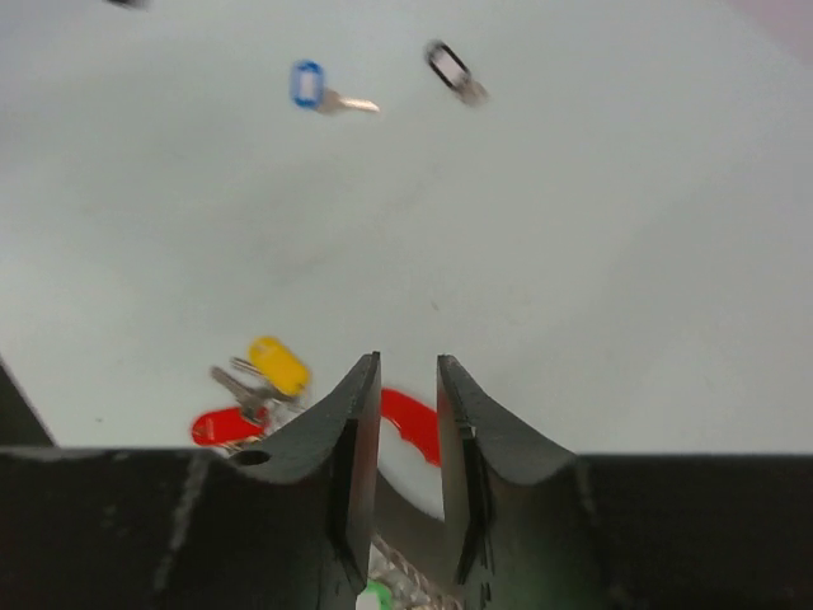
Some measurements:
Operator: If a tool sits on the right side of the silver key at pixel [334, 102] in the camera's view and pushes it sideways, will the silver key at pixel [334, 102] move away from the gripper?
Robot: Yes.
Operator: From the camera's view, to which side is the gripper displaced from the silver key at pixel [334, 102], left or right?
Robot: Right.
